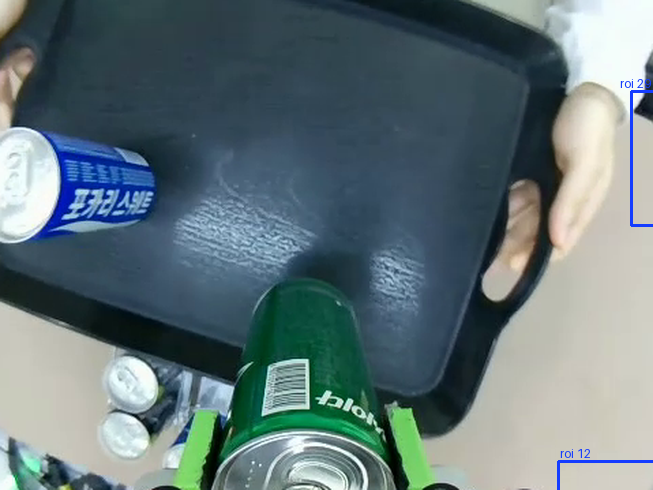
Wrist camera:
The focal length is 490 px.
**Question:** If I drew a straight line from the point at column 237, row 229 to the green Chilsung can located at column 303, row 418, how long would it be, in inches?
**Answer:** 8.9

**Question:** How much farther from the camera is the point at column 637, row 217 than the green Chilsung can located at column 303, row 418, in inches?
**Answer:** 14.9

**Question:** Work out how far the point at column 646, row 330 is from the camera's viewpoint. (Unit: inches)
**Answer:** 20.0

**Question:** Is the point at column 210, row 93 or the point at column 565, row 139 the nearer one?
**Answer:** point at column 565, row 139

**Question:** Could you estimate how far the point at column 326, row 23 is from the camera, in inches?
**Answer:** 12.7

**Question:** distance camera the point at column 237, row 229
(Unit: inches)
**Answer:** 13.1

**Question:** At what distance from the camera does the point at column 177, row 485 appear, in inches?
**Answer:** 4.3

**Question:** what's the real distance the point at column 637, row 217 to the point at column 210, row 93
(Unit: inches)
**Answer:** 18.7

